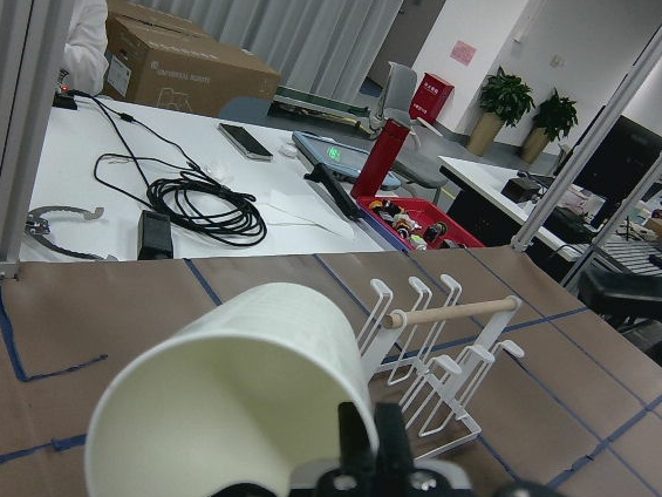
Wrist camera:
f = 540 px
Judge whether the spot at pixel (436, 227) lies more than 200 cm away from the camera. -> no
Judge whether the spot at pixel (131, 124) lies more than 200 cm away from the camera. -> no
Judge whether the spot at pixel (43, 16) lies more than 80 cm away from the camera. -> no
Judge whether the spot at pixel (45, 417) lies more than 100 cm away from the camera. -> no
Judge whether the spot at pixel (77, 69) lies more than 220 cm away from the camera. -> no
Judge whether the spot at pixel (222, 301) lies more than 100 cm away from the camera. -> no
